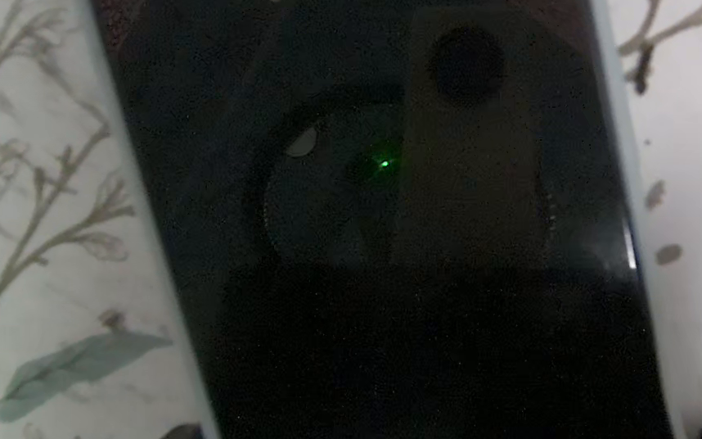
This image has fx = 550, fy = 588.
Input: Let me know the depth of point column 614, row 380.
Output: 80 millimetres
Input: Let me know the depth of point column 653, row 177.
Output: 84 millimetres
Input: Let me know the depth of point column 196, row 347.
Output: 94 millimetres
Input: Let me know the depth of point column 181, row 15.
Output: 82 millimetres
Input: Let me know the depth of point column 603, row 387.
Output: 81 millimetres
Input: Let me know the depth of point column 258, row 120.
Output: 84 millimetres
Input: depth of point column 642, row 160
Output: 84 millimetres
Input: Distance from point column 653, row 177 to point column 181, row 15?
Output: 78 millimetres
